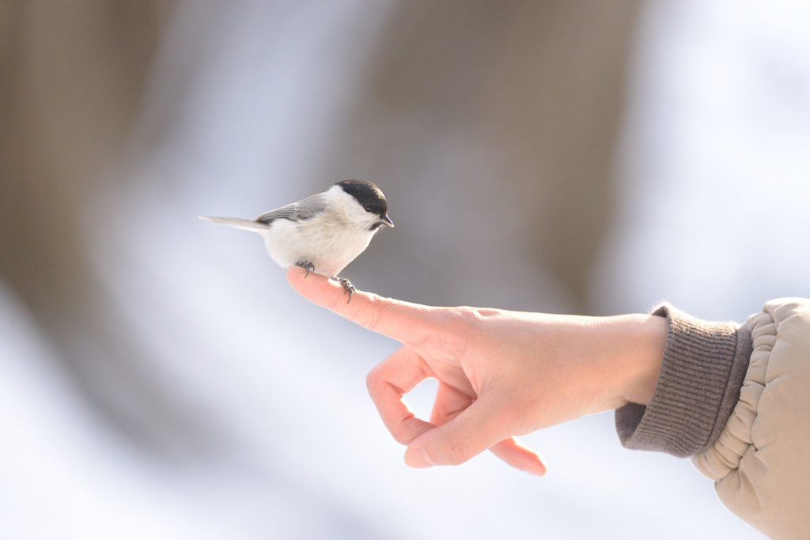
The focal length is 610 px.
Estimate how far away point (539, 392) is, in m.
0.28
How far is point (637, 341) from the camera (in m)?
0.29
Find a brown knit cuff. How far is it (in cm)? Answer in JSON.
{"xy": [688, 387], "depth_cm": 27.7}
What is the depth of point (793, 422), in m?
0.25
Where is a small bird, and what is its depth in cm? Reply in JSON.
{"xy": [321, 228], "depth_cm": 32.6}
